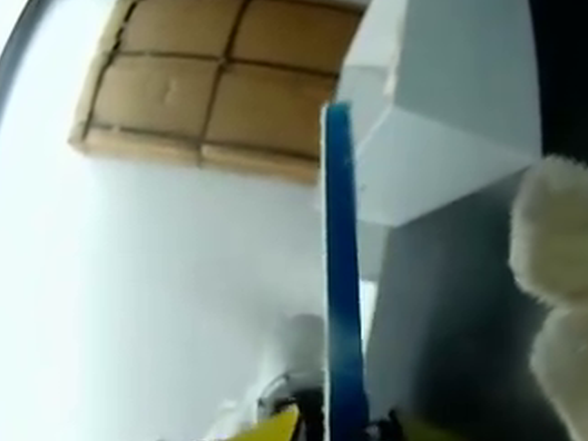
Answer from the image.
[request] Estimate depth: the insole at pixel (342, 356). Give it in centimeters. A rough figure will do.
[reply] 9 cm
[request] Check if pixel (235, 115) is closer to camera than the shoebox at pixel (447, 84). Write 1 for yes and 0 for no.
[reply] 0
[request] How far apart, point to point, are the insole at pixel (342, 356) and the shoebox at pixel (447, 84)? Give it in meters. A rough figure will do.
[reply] 0.26 m
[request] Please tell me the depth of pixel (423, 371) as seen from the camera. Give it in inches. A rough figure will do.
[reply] 16 in
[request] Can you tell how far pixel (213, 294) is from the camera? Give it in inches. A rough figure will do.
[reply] 57 in
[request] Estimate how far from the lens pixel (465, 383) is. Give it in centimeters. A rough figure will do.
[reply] 32 cm
